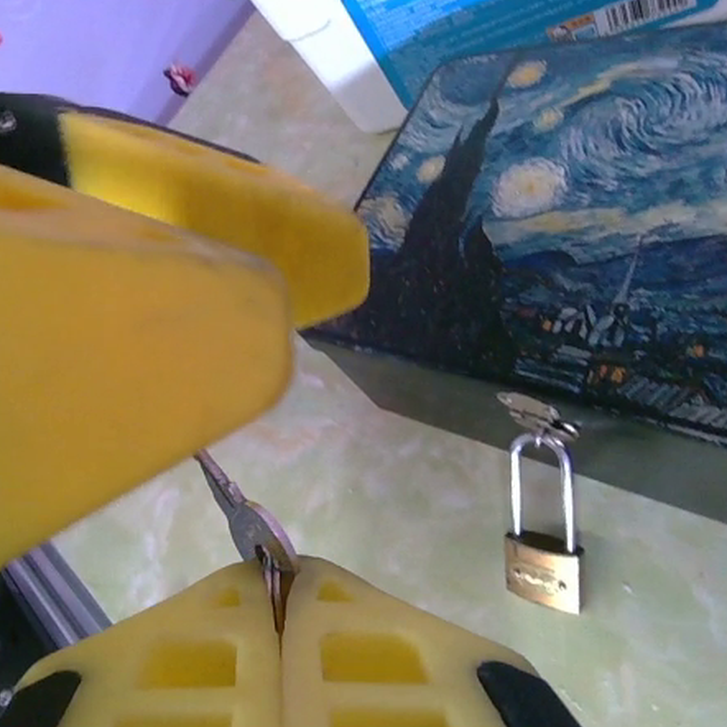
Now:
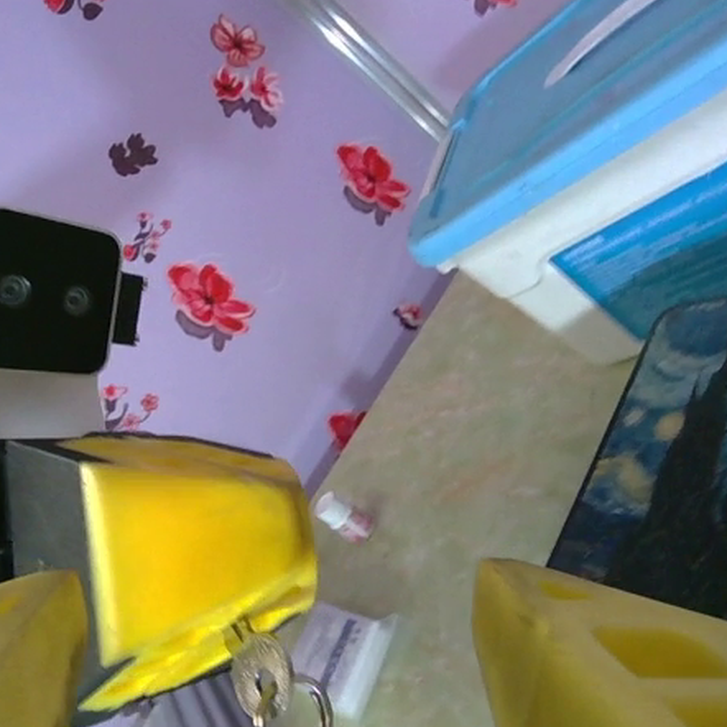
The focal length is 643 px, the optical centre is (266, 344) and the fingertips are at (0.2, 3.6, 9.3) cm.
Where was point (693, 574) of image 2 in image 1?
[433, 296]
